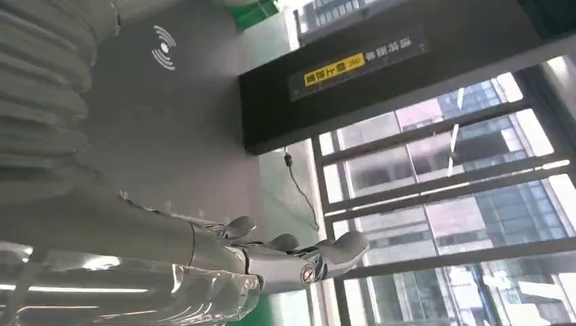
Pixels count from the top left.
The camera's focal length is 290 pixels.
**ok so the spot at pixel [183, 188] and the spot at pixel [289, 131], which one is further away from the camera in this shot
Reply in plain English.**
Of the pair the spot at pixel [183, 188] and the spot at pixel [289, 131], the one farther out is the spot at pixel [289, 131].

**What's the range from the camera to the spot at pixel [475, 74] in cm? Reply in plain English.**
The distance from the camera to the spot at pixel [475, 74] is 34.2 cm.

**Which is at less depth: the spot at pixel [326, 51] or the spot at pixel [132, 140]? Reply in plain English.**
Weighing the spot at pixel [326, 51] against the spot at pixel [132, 140] for camera distance, the nearer is the spot at pixel [132, 140].

**What distance is the spot at pixel [410, 37] from the camera at in cm? Reply in plain English.**
The distance between the lens and the spot at pixel [410, 37] is 38.1 cm.

**I need the actual distance from the spot at pixel [475, 74] to the spot at pixel [326, 51], not the on-screen one. (Unit: cm) Reply in plain English.**
The distance of the spot at pixel [475, 74] from the spot at pixel [326, 51] is about 19.7 cm.

**Checking: how far is the spot at pixel [229, 197] from my camera right now in cm? Reply in plain English.**
The camera's distance to the spot at pixel [229, 197] comes out to 37.7 cm.

**What is the Euclidean distance between the spot at pixel [183, 188] and the spot at pixel [289, 131] in cm? Reply in plain English.**
Between the spot at pixel [183, 188] and the spot at pixel [289, 131], the distance is 17.8 cm.

